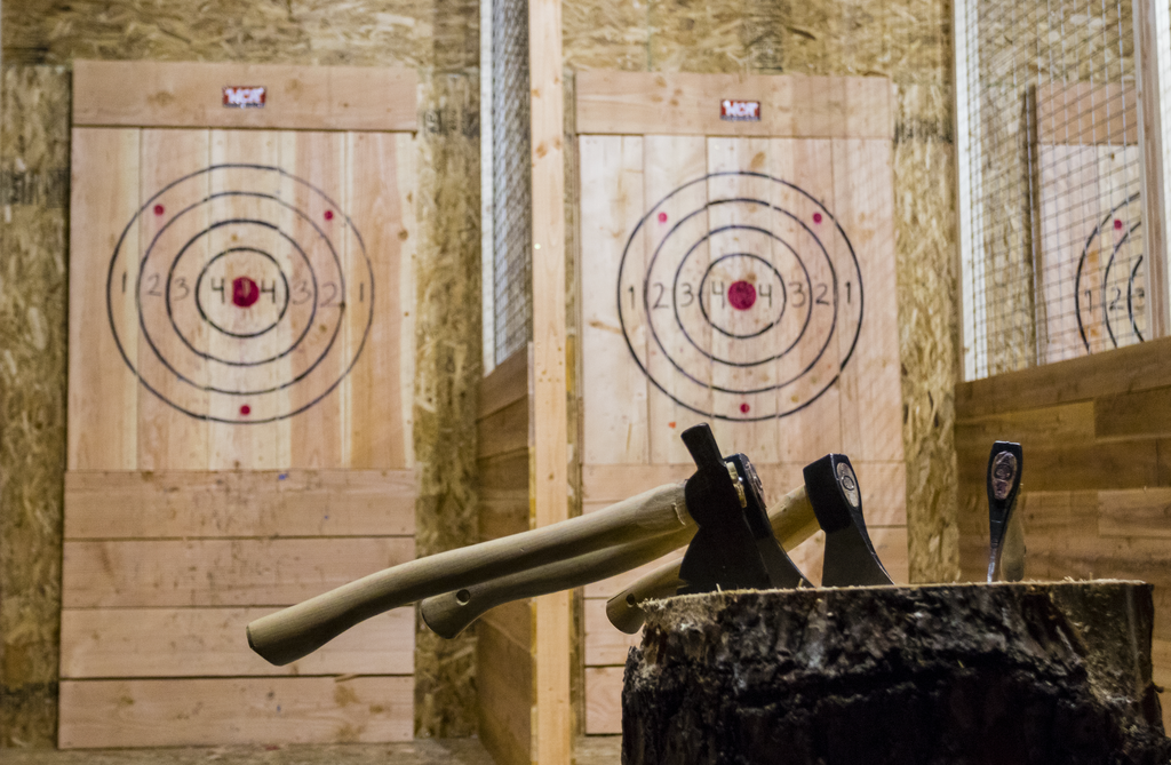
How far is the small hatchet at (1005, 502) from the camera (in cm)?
117.4
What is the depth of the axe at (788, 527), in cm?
116.4
